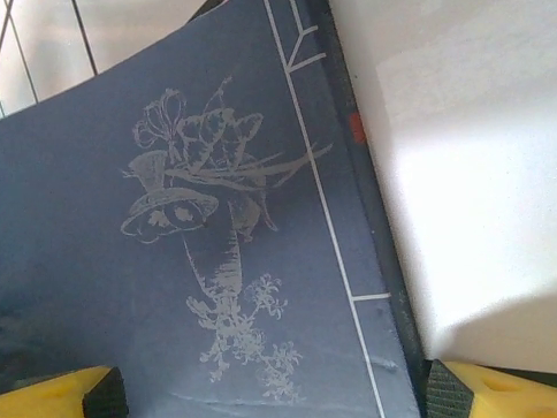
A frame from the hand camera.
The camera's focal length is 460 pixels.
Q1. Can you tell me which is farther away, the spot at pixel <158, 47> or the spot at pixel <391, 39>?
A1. The spot at pixel <158, 47>

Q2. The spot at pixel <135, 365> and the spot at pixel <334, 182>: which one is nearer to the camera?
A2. The spot at pixel <334, 182>

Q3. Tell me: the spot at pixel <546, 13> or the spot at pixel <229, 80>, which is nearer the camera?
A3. The spot at pixel <546, 13>

